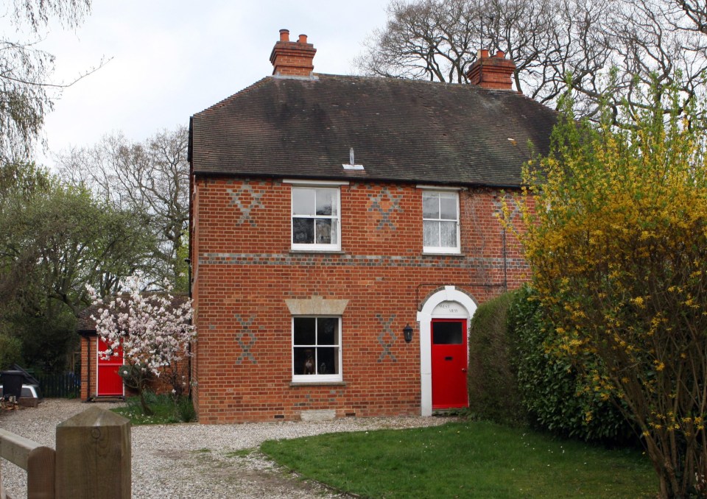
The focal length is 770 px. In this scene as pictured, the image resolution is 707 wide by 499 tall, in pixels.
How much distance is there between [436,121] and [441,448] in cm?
1079

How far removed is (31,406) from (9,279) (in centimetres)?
513

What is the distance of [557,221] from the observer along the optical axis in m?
7.61

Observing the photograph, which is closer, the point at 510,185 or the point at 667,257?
the point at 667,257

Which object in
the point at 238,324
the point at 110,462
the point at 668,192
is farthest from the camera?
the point at 238,324

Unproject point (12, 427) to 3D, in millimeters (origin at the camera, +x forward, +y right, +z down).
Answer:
(16562, -7298, 3818)

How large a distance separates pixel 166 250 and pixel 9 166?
29.3 meters

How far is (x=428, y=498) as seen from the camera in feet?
27.6

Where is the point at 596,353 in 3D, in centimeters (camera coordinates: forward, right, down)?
(766, 240, 103)

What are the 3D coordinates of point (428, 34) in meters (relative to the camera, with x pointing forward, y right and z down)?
(33.00, 3.18, -9.18)

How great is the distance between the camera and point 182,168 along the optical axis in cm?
3725

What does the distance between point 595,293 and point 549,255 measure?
0.57m

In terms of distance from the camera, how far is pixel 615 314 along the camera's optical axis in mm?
7355

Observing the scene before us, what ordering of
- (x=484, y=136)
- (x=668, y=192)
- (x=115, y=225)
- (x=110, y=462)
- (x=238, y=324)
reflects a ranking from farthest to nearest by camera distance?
(x=115, y=225) > (x=484, y=136) > (x=238, y=324) > (x=668, y=192) > (x=110, y=462)

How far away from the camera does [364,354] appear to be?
17.5 metres

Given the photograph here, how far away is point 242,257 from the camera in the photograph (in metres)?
17.1

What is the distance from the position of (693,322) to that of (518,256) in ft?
38.3

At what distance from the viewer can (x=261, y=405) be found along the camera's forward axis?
16844 mm

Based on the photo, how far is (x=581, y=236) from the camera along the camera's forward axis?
7.39 metres

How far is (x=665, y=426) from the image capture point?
7535mm

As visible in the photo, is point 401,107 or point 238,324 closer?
point 238,324

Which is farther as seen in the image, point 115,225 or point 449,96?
point 115,225

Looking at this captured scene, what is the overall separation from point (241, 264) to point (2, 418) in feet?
24.6
